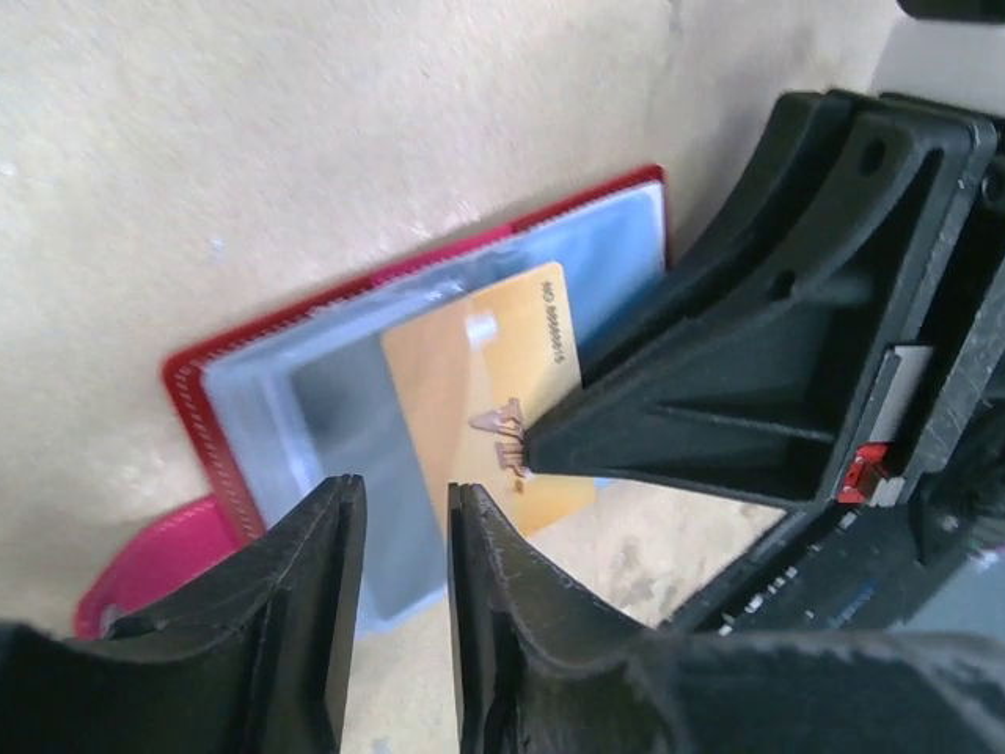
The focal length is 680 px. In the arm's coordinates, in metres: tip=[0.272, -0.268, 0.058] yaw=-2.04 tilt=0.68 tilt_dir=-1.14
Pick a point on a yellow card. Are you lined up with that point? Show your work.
Yellow card: pixel (482, 357)
Going straight down, the gripper lands at: (355, 440)
Gap right in the picture ≈ 0.037 m
Gap up in the picture ≈ 0.019 m
Picture right, in the arm's axes = (cos(yaw), sin(yaw)) = (cos(-2.04), sin(-2.04)) = (-0.452, -0.892)
Picture up, in the arm's axes = (-sin(yaw), cos(yaw)) = (0.892, -0.452)
Move = gap right × picture right + gap up × picture up = 0.037 × (-0.452, -0.892) + 0.019 × (0.892, -0.452) = (0.000, -0.042) m
New position = tip + move = (0.272, -0.268) + (0.000, -0.042) = (0.272, -0.310) m
Distance to move = √(0.000² + (-0.042)²) = 0.042 m
Lined up (within 0.02 m)? 0.042 ≥ 0.02, so no
